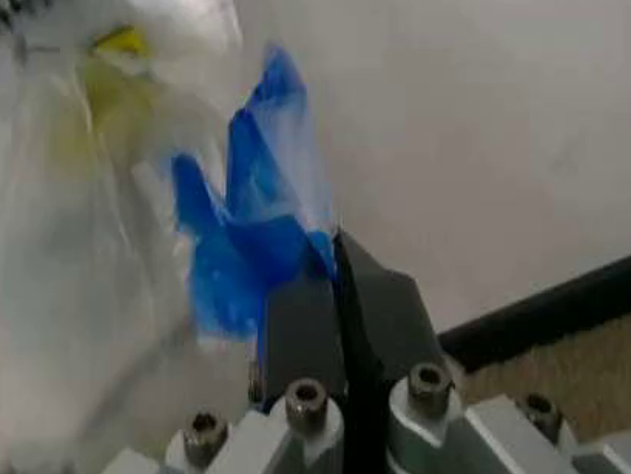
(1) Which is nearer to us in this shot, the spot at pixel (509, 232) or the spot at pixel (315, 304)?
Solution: the spot at pixel (315, 304)
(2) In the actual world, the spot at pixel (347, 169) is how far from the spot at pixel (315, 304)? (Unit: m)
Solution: ~0.347 m
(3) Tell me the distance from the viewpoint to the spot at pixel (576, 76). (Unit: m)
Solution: ~0.425 m
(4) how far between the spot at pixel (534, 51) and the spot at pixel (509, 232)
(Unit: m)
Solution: ~0.127 m
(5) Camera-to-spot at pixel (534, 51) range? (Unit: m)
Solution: ~0.415 m
